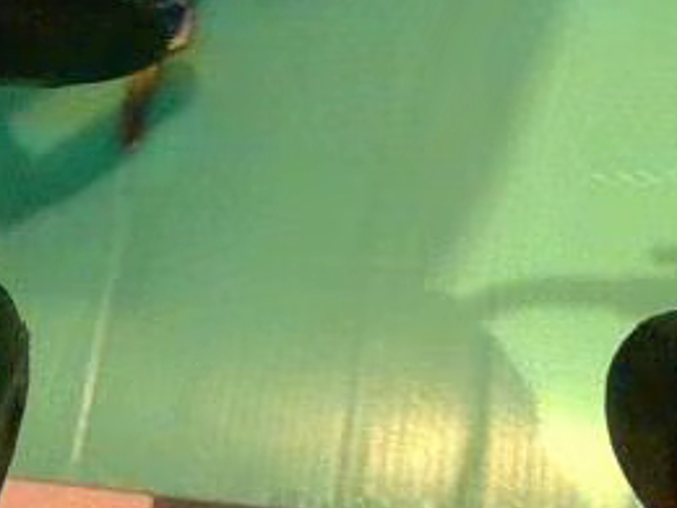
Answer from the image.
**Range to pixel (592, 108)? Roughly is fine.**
9 inches

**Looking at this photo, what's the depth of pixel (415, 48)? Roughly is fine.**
10 inches

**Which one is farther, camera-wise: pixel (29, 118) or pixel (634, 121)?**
pixel (29, 118)

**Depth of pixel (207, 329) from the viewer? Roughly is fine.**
9 inches

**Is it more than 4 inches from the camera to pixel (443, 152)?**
yep

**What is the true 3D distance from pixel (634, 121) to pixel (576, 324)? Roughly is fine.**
2 inches

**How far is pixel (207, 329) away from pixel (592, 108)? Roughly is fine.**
4 inches

